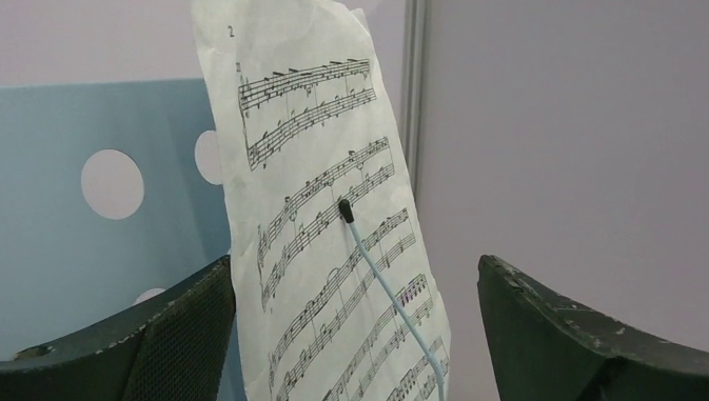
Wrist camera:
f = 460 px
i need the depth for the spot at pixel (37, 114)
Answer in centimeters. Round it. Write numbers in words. twelve centimetres
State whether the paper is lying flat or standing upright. The paper is standing upright, with a slight curve.
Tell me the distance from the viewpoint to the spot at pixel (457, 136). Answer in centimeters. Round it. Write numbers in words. eighty-three centimetres
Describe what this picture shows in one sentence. A curved sheet of printed music stands between two dark gripper fingers, with a thin light-blue rod with a dark tip in front of it and a blue panel with round holes behind it.
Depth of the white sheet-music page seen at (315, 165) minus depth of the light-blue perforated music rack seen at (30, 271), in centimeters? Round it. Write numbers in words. twelve centimetres
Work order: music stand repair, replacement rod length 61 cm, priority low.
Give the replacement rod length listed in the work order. 61 cm
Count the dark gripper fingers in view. Two
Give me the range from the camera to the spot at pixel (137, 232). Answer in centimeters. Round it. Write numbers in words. fourteen centimetres
